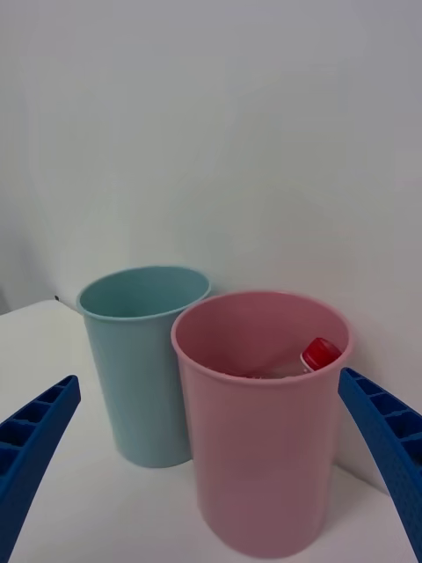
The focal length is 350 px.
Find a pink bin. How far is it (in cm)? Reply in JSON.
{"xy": [264, 423], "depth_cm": 26.5}
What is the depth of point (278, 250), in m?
0.399
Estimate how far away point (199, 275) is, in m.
0.460
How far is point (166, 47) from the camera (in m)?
0.421
